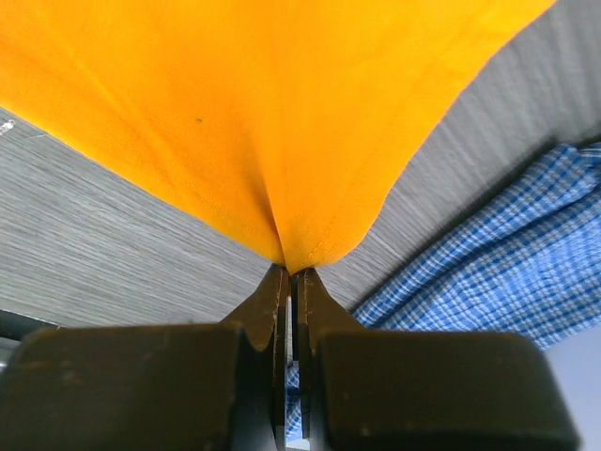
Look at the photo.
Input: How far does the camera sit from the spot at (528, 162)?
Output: 8.7 inches
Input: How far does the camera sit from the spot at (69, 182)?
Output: 6.1 inches
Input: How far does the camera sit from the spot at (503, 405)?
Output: 1.2 inches
